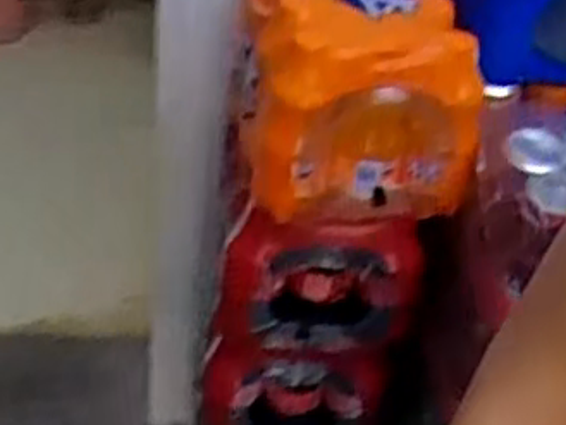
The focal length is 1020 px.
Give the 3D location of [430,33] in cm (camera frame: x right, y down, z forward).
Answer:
(12.4, -14.9, 84.8)

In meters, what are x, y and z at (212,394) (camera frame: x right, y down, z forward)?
(-0.074, 0.193, 1.081)

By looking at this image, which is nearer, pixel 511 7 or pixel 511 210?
pixel 511 210

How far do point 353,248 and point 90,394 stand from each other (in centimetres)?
71.6

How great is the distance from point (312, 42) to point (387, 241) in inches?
8.44

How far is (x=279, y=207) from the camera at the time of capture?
873mm

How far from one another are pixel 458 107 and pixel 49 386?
2.926 ft

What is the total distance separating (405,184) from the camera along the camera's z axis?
0.877 m

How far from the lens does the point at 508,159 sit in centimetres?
85.3

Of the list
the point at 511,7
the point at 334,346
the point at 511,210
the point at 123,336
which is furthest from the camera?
the point at 123,336

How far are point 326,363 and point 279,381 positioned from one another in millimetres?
49

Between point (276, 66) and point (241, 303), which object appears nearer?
point (276, 66)

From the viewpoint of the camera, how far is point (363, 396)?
1072mm

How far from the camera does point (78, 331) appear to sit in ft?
5.606

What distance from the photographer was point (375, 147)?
2.780 feet

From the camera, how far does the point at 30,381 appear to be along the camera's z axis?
1.512m

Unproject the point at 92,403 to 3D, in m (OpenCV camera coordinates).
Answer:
(-0.278, 0.279, 1.501)

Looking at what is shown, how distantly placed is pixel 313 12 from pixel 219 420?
0.470 metres

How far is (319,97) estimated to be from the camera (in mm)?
801

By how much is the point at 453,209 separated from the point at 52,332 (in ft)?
3.132

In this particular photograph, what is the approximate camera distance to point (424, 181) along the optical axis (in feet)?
2.893

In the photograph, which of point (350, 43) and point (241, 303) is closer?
point (350, 43)

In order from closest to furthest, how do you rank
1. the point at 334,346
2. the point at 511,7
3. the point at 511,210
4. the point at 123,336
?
the point at 511,210 → the point at 511,7 → the point at 334,346 → the point at 123,336
